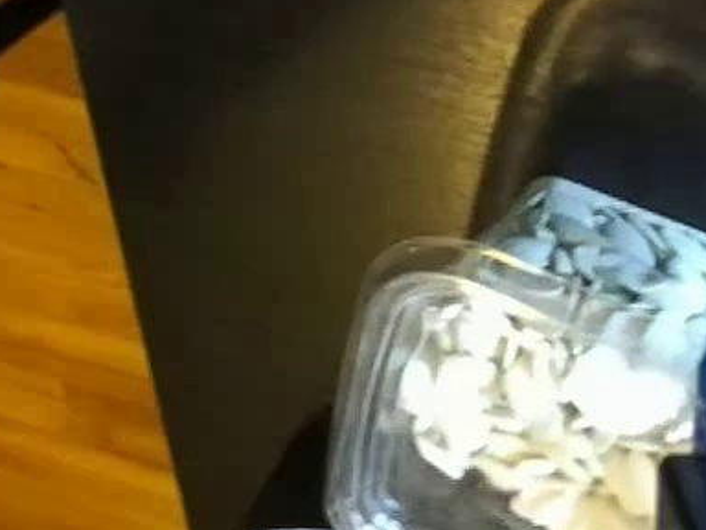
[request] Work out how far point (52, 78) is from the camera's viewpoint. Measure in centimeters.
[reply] It's about 166.1 cm away.
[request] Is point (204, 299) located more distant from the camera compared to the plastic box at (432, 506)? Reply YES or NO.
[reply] YES
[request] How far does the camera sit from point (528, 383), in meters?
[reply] Close to 0.348 m.
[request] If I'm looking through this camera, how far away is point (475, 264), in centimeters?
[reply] That's 33.9 cm.
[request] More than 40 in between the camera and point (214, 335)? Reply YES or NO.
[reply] NO
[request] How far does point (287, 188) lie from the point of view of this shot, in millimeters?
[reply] Approximately 432 mm.
